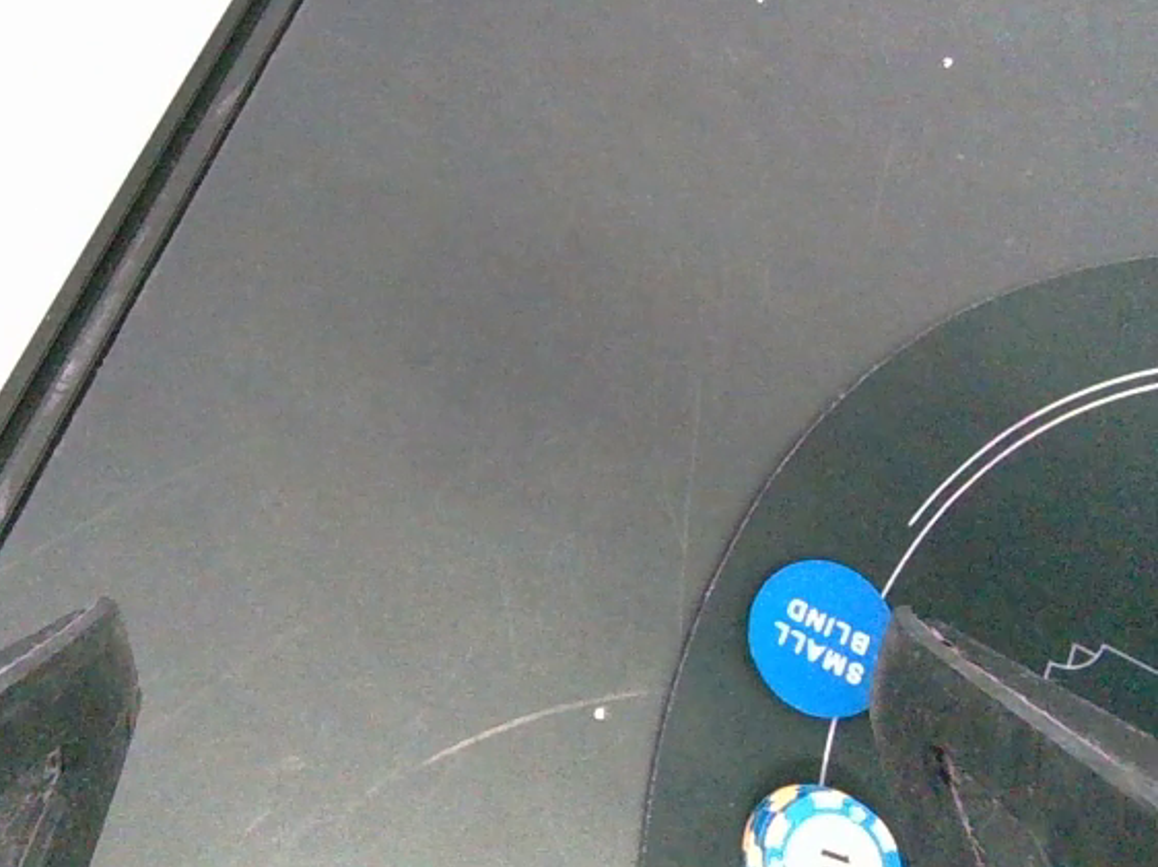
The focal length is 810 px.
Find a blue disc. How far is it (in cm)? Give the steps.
Location: (816, 627)
Edge pixels: (796, 710), (831, 564)
Size in the image = sqrt((831 - 796)**2 + (710 - 564)**2) = 150 px
Actual size ~ 4.8 cm
Depth = focal length * actual size / size in the image = 810 * 4.8 / 150 = 25.9 cm
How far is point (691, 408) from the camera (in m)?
0.289
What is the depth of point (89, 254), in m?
0.329
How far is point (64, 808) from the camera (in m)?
0.082
